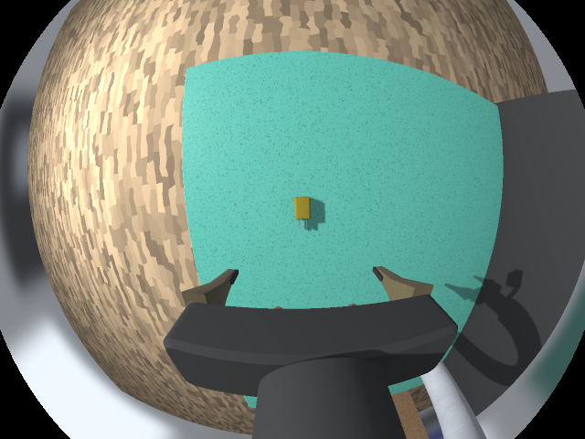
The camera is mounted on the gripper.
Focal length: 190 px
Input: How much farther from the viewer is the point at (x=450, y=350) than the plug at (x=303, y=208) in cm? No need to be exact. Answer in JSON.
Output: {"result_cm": 15}
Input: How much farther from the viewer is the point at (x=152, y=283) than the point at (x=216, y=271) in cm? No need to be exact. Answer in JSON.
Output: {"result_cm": 78}
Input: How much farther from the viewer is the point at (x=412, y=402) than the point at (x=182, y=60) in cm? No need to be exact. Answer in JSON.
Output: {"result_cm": 47}
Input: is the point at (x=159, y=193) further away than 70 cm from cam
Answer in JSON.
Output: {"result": true}
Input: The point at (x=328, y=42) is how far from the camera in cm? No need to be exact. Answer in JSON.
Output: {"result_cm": 79}
